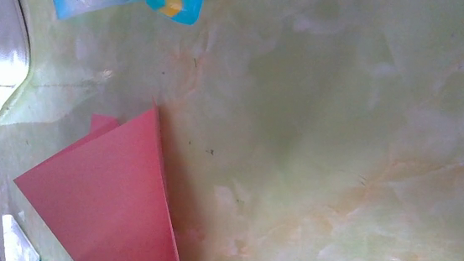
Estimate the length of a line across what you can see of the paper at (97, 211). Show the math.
True size ≈ 6.4 cm
Endpoints: (44, 219), (166, 201)
Size in pixels = √((166 - 44)² + (219 - 201)²) = 123 px
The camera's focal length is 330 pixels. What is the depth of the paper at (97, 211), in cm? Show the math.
Distance = focal length × true size / size in pixels = 330 × 6.4 / 123 = 17.2 cm
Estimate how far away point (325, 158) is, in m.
0.125
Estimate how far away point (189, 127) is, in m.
0.174
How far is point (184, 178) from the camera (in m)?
0.185
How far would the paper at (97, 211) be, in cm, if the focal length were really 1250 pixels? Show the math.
Distance = focal length × true size / size in pixels = 1250 × 6.4 / 123 = 65.0 cm
